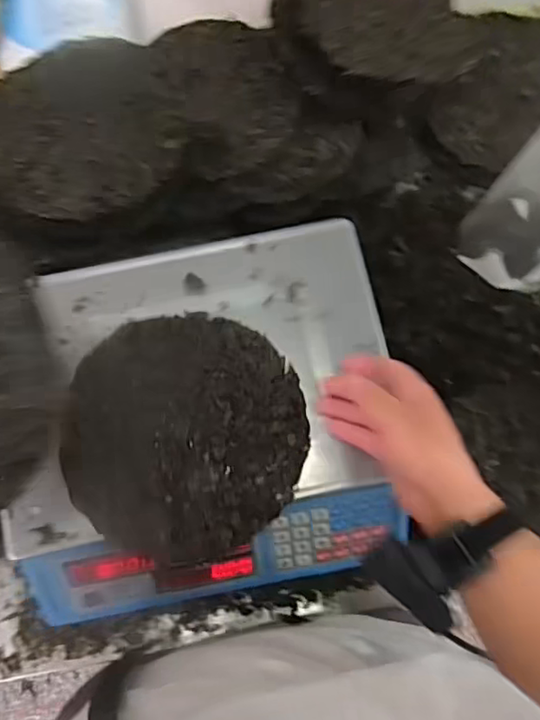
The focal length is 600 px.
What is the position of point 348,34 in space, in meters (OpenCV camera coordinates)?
(0.079, -0.334, 0.651)

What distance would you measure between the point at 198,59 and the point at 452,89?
31.4cm

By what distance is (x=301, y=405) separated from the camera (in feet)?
1.611

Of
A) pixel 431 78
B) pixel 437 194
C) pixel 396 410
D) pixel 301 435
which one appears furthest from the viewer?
pixel 437 194

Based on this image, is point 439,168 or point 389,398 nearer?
point 389,398

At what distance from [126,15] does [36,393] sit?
23.09 inches

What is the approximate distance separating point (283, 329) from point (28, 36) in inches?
19.59

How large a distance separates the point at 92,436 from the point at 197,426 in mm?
83

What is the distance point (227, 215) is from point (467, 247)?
27.7cm

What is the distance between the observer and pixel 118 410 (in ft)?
1.518

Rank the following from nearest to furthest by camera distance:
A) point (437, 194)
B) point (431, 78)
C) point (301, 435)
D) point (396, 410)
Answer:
point (396, 410) → point (301, 435) → point (431, 78) → point (437, 194)

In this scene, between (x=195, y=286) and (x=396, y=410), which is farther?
(x=195, y=286)

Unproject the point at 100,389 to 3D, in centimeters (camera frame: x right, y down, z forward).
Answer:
(-13.4, 2.3, 46.3)

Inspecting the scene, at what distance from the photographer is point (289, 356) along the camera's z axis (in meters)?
0.512

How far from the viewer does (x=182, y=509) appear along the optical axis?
0.450 meters

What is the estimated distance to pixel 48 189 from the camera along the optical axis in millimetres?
557

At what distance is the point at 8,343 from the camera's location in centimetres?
33.1

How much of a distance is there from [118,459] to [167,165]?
0.945ft

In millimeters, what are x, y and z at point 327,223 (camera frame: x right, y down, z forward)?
(49, -120, 549)

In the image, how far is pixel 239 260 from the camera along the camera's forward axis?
0.529 m

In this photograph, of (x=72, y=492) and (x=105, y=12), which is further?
(x=105, y=12)

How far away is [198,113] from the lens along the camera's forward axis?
66.6 centimetres

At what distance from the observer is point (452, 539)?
378mm
